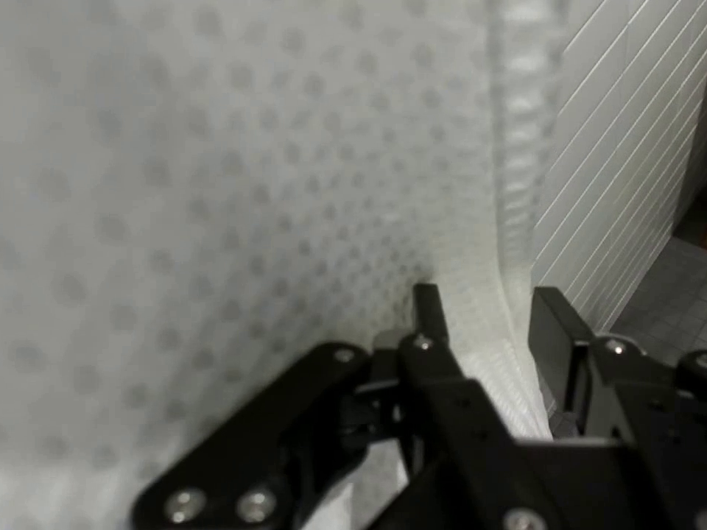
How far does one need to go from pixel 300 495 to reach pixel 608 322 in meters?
1.511

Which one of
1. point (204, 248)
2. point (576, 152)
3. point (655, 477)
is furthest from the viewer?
point (576, 152)

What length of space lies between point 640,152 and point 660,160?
0.158 m

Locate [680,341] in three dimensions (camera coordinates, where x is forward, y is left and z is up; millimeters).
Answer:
(1437, -907, -211)

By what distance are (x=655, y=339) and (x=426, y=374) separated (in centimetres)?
160.3

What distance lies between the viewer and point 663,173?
1082 millimetres

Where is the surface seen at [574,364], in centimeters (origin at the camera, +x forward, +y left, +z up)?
(13.1, -5.5, -2.5)

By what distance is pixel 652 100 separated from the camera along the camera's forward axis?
0.830 meters

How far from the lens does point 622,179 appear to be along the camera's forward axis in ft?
2.965

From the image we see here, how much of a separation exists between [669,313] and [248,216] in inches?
65.50

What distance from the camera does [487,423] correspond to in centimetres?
9.0

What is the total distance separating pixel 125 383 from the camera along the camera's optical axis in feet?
0.369

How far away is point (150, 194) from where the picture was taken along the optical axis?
0.105m

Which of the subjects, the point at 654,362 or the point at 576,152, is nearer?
the point at 654,362

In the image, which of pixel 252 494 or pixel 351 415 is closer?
pixel 252 494

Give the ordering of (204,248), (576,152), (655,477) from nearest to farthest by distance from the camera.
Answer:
(655,477)
(204,248)
(576,152)

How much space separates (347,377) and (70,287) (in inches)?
2.13

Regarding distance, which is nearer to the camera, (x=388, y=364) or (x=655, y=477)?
(x=655, y=477)

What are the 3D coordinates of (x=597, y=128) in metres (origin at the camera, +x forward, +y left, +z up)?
(0.726, -0.338, 0.189)

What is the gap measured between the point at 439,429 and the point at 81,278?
0.069 metres

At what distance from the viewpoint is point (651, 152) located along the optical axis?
37.37 inches

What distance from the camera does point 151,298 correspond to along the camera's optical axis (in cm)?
11.1

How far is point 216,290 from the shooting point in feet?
0.398
